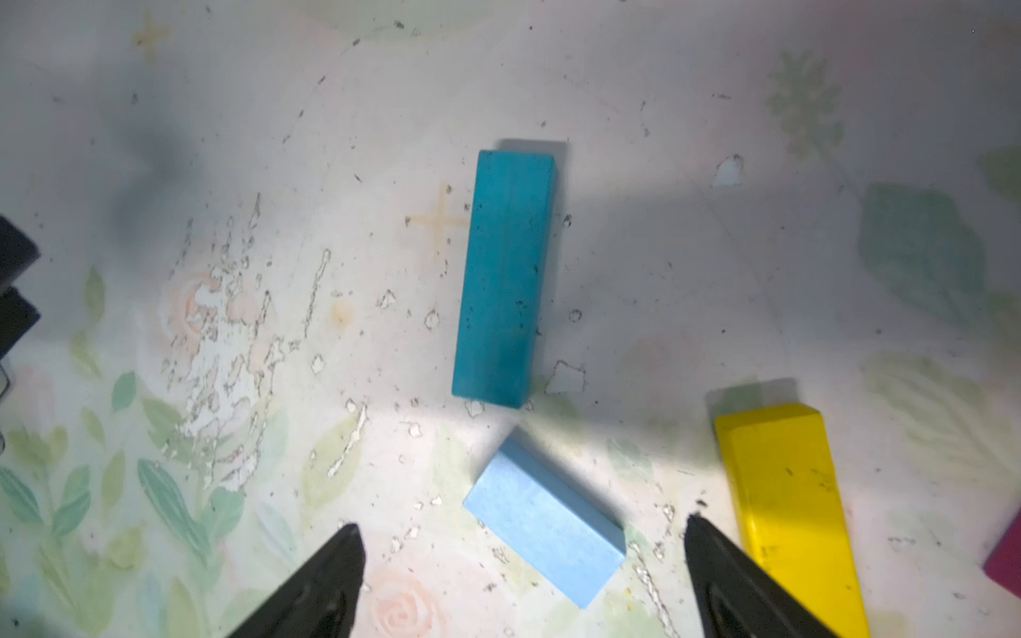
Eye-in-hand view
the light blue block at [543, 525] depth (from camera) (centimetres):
14.1
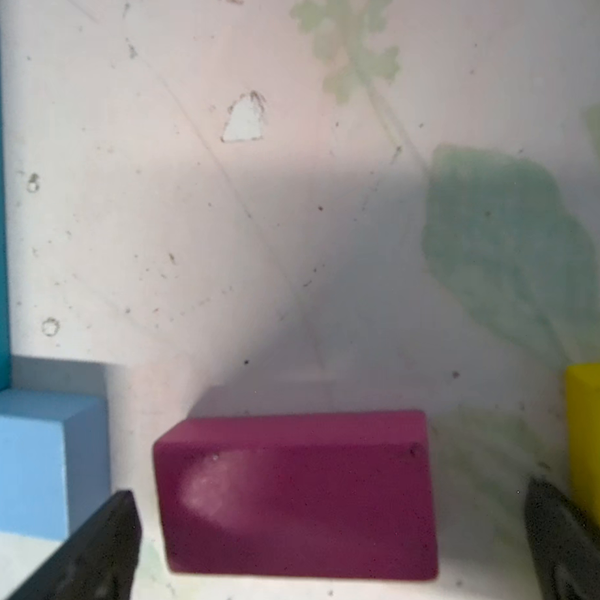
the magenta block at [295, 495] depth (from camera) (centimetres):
9.0
